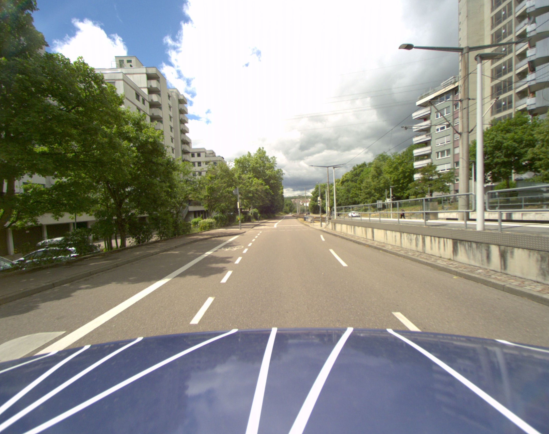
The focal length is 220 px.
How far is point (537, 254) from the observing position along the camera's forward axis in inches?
156

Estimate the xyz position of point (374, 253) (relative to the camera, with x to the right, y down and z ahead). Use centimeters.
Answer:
(380, 137, 851)

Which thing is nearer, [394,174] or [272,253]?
[272,253]

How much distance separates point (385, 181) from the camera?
158 feet

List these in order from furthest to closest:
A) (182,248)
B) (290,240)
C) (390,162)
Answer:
(390,162), (290,240), (182,248)

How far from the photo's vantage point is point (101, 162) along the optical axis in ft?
27.1

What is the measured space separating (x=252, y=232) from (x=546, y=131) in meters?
24.7

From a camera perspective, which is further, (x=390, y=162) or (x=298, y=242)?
(x=390, y=162)

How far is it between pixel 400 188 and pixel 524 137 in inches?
1398

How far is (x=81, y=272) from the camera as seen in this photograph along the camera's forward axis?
672cm

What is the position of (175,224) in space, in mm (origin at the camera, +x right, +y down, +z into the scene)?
(-7277, 552, 16418)

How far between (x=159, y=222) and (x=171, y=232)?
938 millimetres

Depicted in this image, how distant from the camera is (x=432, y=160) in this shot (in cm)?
4752

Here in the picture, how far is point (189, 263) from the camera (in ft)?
26.8

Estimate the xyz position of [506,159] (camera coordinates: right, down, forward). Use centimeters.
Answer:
(2122, -526, 2038)

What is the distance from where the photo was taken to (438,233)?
249 inches

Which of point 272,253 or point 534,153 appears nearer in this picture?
point 272,253

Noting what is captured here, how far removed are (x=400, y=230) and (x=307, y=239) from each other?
5673mm

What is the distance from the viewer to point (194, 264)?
7945mm

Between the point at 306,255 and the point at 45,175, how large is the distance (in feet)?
26.2

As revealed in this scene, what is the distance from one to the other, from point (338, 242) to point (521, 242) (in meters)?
7.57

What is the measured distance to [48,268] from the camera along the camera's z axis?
775 centimetres

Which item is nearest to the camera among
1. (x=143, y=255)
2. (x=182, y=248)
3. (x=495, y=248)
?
(x=495, y=248)
